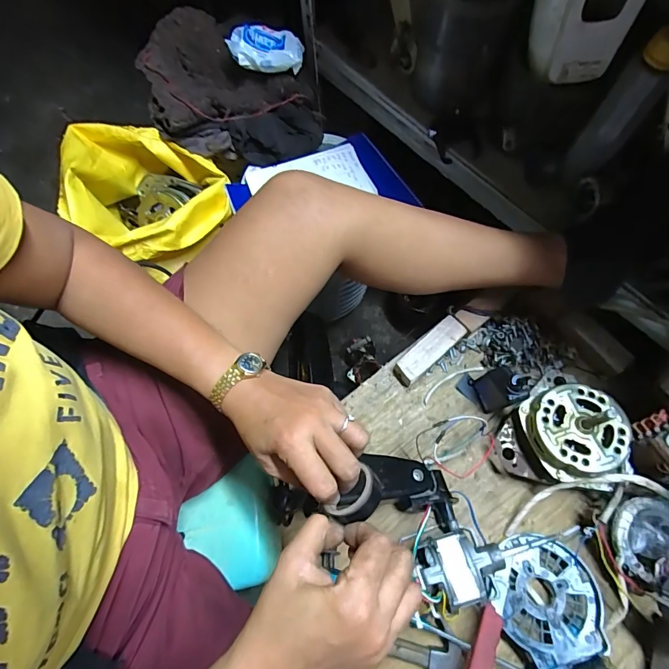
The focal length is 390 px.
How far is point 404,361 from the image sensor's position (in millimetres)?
602

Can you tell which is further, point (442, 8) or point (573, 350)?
point (573, 350)

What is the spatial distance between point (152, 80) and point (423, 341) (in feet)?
2.178

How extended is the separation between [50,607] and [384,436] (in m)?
0.456

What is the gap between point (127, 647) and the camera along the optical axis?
0.357 m

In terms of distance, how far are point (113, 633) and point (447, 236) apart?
524 mm

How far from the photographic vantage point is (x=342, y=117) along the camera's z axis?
2.425 feet

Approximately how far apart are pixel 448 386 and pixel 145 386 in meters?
0.436

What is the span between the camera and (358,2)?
26.91 inches

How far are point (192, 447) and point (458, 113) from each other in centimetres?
65.1

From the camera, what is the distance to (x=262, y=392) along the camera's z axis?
1.071 ft

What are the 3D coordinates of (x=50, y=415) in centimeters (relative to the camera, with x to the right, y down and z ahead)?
(-18.1, 5.1, 24.8)

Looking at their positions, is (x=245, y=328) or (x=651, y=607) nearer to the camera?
(x=245, y=328)

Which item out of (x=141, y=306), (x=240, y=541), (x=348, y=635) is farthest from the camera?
(x=240, y=541)

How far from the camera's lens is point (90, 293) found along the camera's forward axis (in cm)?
33.7

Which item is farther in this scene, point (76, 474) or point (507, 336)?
point (507, 336)

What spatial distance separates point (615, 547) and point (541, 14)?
67.1 cm

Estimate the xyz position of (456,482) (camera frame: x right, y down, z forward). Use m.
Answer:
(0.180, 0.219, 0.575)

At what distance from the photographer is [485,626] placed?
0.475 metres

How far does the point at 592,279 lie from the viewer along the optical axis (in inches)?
22.30

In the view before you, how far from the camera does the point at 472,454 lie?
578mm

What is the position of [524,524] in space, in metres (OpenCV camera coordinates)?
(0.272, 0.273, 0.558)

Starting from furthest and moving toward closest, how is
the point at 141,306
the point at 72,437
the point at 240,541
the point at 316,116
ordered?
the point at 316,116, the point at 240,541, the point at 141,306, the point at 72,437
